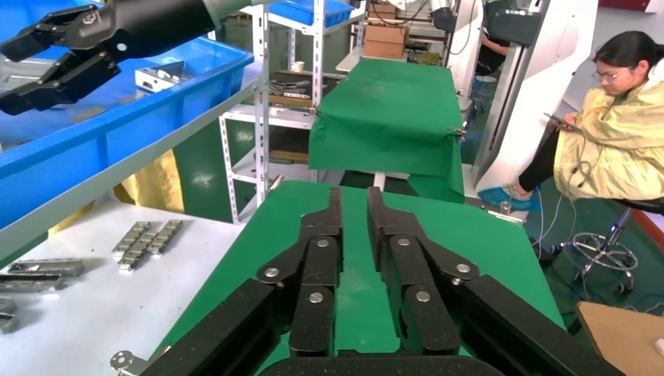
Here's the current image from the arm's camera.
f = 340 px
Prompt: What's the range from the camera to the surface at (84, 41)?
Response: About 30.8 centimeters.

Prompt: Can you tell how far the surface at (81, 32) is from the camera?
Response: About 30.8 centimeters.

Prompt: If you measured straight from the surface at (81, 32) to the surface at (84, 41) with a ruler, what would you get?
Response: About 0.9 centimeters.

